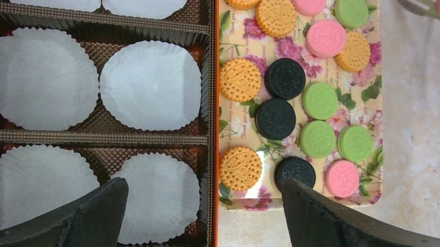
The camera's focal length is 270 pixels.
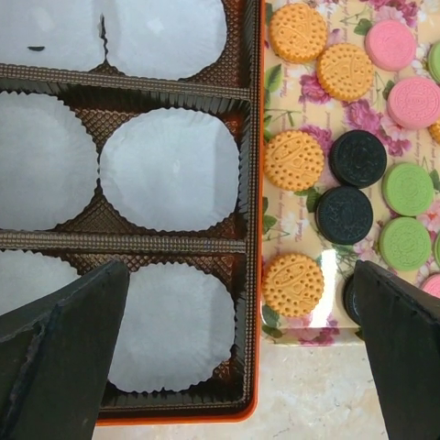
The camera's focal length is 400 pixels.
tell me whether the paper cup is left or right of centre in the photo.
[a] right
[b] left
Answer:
[b] left
